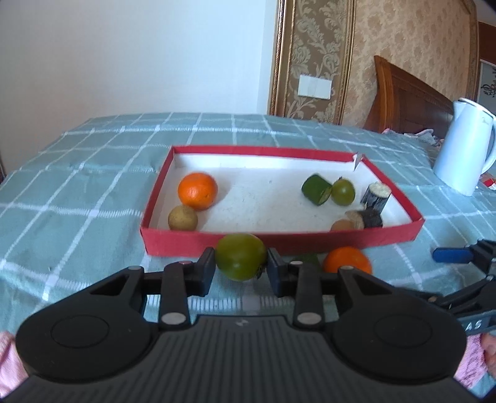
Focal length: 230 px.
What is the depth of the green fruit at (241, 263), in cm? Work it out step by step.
Actual span: about 3.1 cm
Edge pixels: (239, 233), (243, 280)
Apparent span = sqrt((243 - 239)^2 + (280 - 233)^2) = 47 px
Distance = focal length * actual span / apparent span = 230 * 3.1 / 47 = 15.2 cm
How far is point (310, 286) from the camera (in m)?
0.081
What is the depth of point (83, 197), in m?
0.257
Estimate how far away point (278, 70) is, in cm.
77.6
